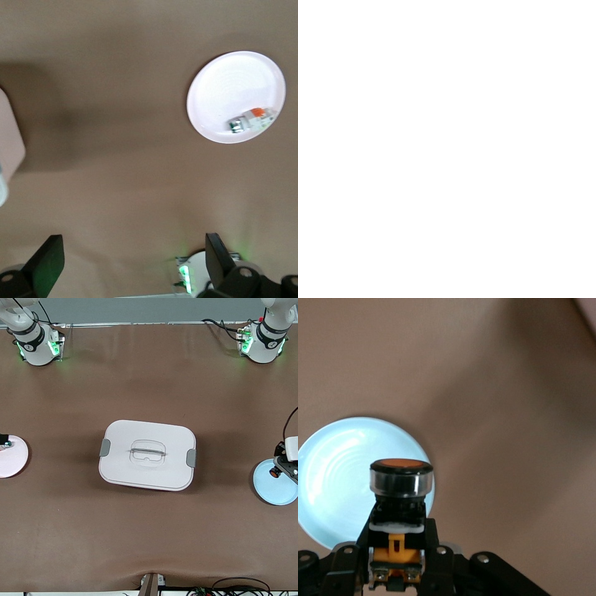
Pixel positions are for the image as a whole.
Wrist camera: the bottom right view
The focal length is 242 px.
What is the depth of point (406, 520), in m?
0.12
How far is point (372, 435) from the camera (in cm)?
30.9
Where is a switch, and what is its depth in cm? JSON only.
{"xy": [400, 484], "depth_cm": 12.0}
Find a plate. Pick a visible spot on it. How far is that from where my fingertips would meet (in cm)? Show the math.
Where the fingertips would meet: at (400, 540), depth ~ 16.4 cm
Plate: at (329, 484), depth ~ 31.6 cm
Ahead = object depth - fingertip depth = 31.6 - 16.4 = 15.2 cm
Right of the fingertips ~ -10.2 cm
Down from the fingertips ~ -1.6 cm
Distance = sqrt(ahead**2 + right**2 + down**2) = sqrt(15.2**2 + (-10.2)**2 + (-1.6)**2) = 18.4 cm
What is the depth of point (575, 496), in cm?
35.8
